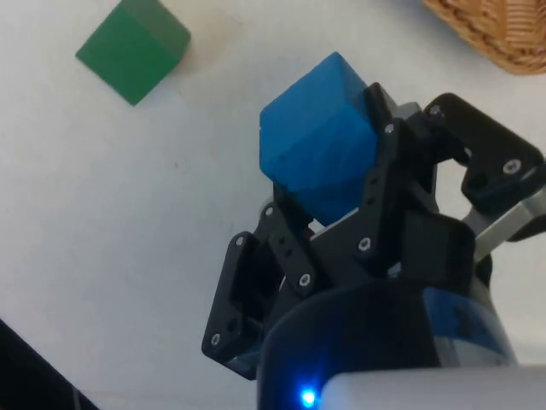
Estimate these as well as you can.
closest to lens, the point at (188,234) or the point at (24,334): The point at (188,234).
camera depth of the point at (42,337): 617 mm.
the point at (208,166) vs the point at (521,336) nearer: The point at (208,166).
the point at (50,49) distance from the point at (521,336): 539 mm.
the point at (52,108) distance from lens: 422 mm.
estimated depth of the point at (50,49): 390 mm.
